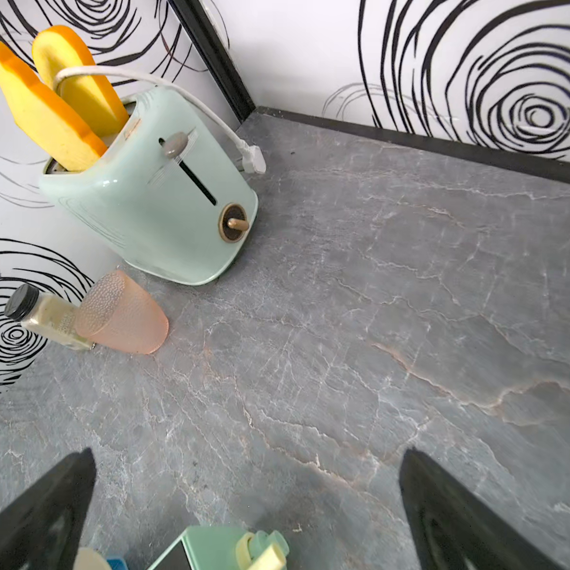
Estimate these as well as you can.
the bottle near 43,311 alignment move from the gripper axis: 25.1 centimetres to the left, 11.6 centimetres down.
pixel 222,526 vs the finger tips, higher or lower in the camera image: Lower.
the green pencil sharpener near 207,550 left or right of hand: Left.
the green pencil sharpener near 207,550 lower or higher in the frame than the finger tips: Lower.
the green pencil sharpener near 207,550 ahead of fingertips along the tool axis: 3.6 centimetres.
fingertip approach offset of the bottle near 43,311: 27.2 centimetres.
